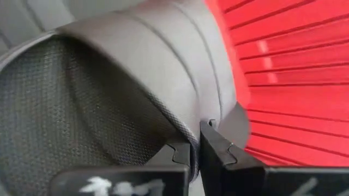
Straight-line distance, the grasped slide at 109,93 to pixel 332,62: 31.3 cm.
From the camera's viewpoint, the farther of the grasped slide at 109,93 and pixel 233,24 is pixel 233,24.
In this photo, of pixel 263,88 and pixel 332,62, the one closer to the camera is pixel 332,62.
Judging by eye, pixel 182,133 is 8.1 cm from the camera.
